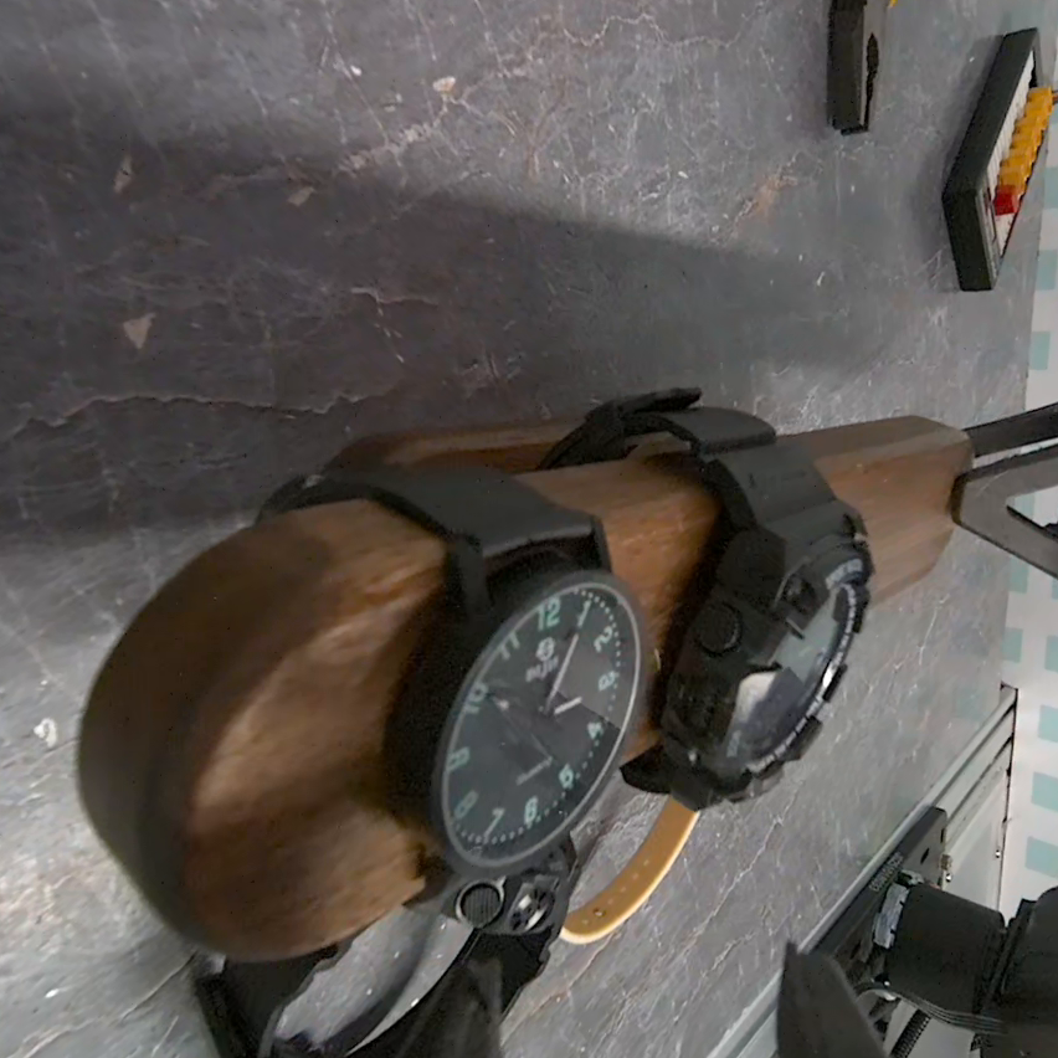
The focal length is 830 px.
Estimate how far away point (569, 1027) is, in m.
0.272
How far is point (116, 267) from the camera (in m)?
0.143
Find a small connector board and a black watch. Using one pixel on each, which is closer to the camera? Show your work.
Small connector board: at (1001, 145), depth ~ 47.6 cm
Black watch: at (777, 606), depth ~ 13.6 cm
Compare the depths: 13.6 < 47.6
Closer: black watch
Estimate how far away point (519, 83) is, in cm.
21.0
